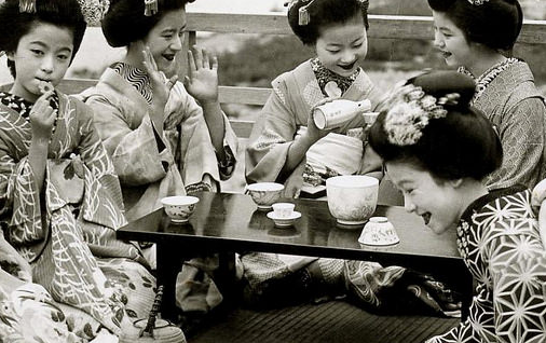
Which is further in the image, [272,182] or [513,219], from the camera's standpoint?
[272,182]

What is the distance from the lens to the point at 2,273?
15.1ft

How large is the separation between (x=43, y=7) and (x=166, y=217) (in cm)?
93

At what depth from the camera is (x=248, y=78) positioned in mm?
12345

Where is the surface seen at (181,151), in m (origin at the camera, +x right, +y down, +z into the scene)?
(-0.41, -0.09, 5.73)

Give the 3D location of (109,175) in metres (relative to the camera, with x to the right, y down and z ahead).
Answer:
(-0.66, 0.02, 5.17)

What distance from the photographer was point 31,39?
4.89 meters

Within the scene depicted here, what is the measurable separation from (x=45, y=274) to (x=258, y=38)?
25.6 ft

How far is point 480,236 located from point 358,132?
1976 millimetres

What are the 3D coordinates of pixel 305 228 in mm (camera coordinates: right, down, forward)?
(119, 204, 4600)

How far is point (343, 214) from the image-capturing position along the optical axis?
182 inches

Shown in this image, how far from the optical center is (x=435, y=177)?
366 centimetres

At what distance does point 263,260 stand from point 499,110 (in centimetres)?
115

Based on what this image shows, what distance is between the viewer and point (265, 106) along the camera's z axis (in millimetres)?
5696

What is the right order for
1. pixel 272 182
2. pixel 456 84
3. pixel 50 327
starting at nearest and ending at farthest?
pixel 456 84 < pixel 50 327 < pixel 272 182

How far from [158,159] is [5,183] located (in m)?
0.78

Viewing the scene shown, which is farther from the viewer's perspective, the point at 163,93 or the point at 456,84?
the point at 163,93

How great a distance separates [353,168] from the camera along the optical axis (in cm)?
548

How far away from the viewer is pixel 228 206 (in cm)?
497

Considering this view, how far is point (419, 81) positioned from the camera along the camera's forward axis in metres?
3.66

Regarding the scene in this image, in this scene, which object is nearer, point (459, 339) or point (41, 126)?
point (459, 339)

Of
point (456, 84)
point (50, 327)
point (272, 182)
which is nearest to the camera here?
point (456, 84)

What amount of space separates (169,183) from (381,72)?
6.99m
